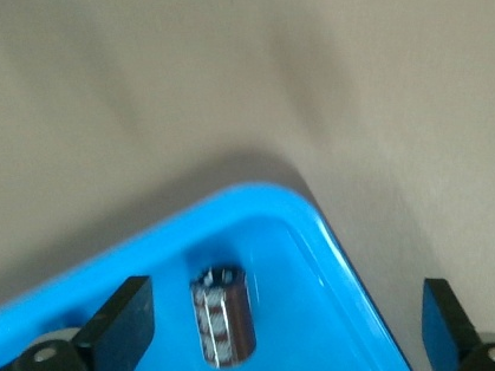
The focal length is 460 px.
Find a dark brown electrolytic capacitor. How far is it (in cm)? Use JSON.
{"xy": [220, 290], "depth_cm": 23.1}
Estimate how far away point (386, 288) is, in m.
0.266
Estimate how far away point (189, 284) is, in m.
0.249
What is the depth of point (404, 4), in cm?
23.5
